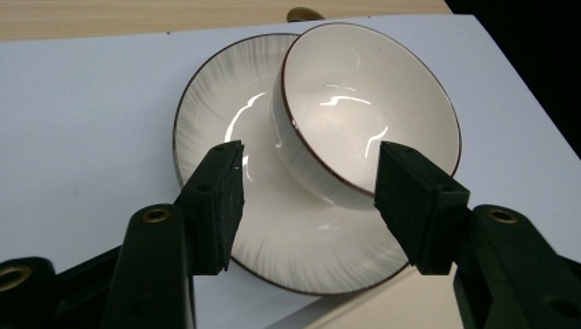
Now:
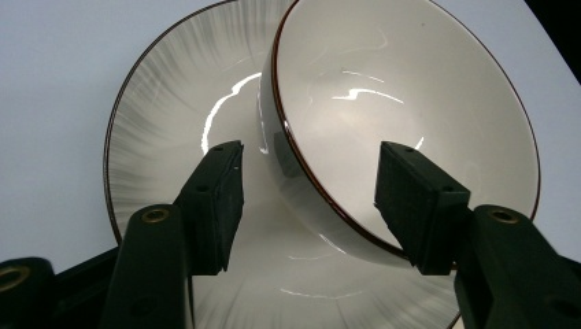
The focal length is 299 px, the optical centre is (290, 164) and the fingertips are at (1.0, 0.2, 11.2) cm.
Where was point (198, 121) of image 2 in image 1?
[224, 126]
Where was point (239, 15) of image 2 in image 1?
[249, 49]
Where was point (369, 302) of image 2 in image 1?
[356, 248]
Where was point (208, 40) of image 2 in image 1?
[229, 68]
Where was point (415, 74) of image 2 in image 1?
[380, 84]
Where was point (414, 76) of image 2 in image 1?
[379, 85]
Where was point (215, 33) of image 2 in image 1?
[234, 63]
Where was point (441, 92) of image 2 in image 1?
[399, 96]
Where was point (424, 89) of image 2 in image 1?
[386, 95]
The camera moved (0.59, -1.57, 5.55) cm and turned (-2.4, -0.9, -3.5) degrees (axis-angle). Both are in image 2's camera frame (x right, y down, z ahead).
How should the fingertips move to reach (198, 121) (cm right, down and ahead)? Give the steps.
Same point in image 1: (224, 126)
Lens distortion: small
Without the rotation = (224, 126) rotated by (2.4, 0.9, 3.5) degrees = (231, 110)
Disparity in x = 231 - 198 = 33 px
Pixels from centre = 231 - 290 = -59 px
Depth = (focal length × move right - pixels from centre × move ahead) / disparity = (299 × 0.59 - (-59) × 5.55) / 33 = (176.41 - (-327.45)) / 33 = 503.86 / 33 = 15.3 cm
Right of the camera = (x - centre x) × depth / focal length = (198 - 290) × 15.3 / 299 = -4.7 cm
Down from the camera = (y - centre y) × depth / focal length = (121 - 164) × 15.3 / 299 = -2.2 cm
Offset = (right, down, depth) - fingertips = (-4.7, -2.2, 15.3) - (1.0, 0.2, 11.2) = (-5.7, -2.4, 4.1) cm
Between the fingers? no
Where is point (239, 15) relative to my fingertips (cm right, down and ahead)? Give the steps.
Same point in image 1: (249, 49)
Lens distortion: small
Without the rotation = (249, 49) rotated by (2.4, 0.9, 3.5) degrees = (261, 32)
Disparity in x = 261 - 239 = 22 px
Pixels from centre = 261 - 290 = -29 px
Depth = (focal length × move right - pixels from centre × move ahead) / disparity = (299 × 0.59 - (-29) × 5.55) / 22 = (176.41 - (-160.95)) / 22 = 337.36 / 22 = 15.3 cm
Right of the camera = (x - centre x) × depth / focal length = (239 - 290) × 15.3 / 299 = -2.6 cm
Down from the camera = (y - centre y) × depth / focal length = (15 - 164) × 15.3 / 299 = -7.6 cm
Offset = (right, down, depth) - fingertips = (-2.6, -7.6, 15.3) - (1.0, 0.2, 11.2) = (-3.6, -7.8, 4.1) cm
Between the fingers? no
